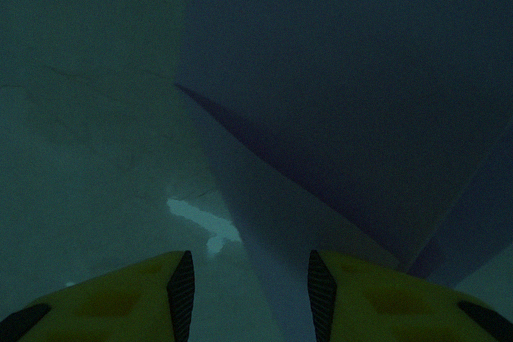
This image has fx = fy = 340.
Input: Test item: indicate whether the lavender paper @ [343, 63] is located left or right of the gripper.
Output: right
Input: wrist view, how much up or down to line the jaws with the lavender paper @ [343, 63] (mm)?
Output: up: 48
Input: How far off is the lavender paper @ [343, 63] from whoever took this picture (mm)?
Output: 105
